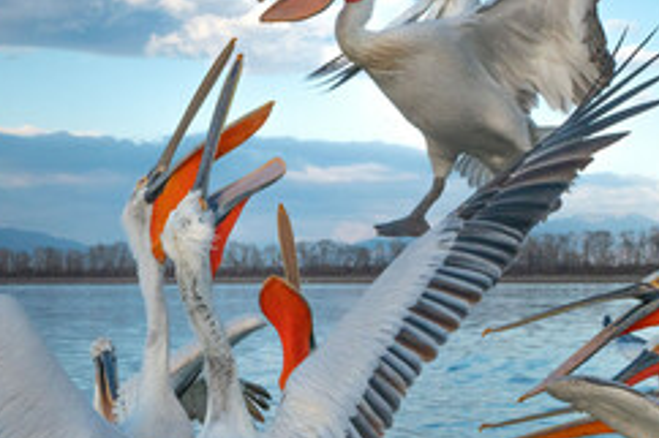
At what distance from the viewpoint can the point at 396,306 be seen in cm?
410

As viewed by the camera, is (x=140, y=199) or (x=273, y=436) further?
(x=140, y=199)

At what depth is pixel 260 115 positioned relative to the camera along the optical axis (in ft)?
16.0

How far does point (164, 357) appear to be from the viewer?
5.45 m

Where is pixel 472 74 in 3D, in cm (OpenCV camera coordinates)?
(67, -68, 598)

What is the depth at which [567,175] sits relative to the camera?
450 cm

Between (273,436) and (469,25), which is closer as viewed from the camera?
(273,436)

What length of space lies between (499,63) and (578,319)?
2277cm

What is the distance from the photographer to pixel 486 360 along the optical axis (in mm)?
17024

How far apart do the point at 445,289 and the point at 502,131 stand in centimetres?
202

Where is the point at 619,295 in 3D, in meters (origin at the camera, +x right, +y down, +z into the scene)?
(1.27, 0.33, 5.61)

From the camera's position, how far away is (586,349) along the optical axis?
5.55 m

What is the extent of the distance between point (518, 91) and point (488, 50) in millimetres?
280

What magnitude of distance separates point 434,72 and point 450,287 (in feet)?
6.58

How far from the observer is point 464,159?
6587 millimetres

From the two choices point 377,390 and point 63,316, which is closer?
point 377,390

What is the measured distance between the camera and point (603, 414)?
395cm

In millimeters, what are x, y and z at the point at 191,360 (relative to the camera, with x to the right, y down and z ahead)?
(-674, 694, 6141)

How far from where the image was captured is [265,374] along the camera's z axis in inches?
542

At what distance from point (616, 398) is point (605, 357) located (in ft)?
48.5

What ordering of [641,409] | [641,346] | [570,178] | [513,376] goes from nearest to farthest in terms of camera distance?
[641,409] → [570,178] → [641,346] → [513,376]

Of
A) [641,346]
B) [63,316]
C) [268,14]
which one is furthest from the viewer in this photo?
[63,316]

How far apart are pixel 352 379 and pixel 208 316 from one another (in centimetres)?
56
